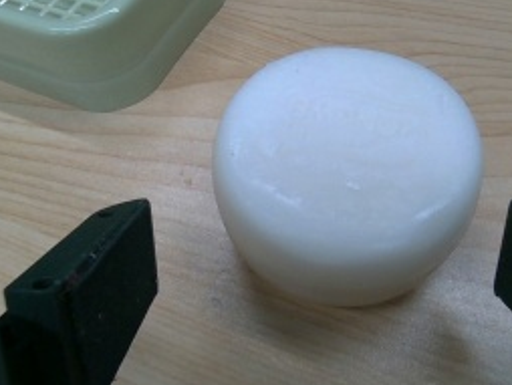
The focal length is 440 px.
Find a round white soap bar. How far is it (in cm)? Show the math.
Pixel: (347, 152)
Opposite edges: (214, 177), (480, 177)
Span in the image = 480 - 214 = 266 px
Physical span ~ 6.0 cm
Depth = focal length * physical span / span in the image = 440 * 6.0 / 266 = 9.9 cm
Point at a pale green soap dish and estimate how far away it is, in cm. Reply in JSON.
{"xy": [81, 31], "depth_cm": 13.2}
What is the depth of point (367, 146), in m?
0.099
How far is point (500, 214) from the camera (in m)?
0.132
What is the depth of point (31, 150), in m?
0.150
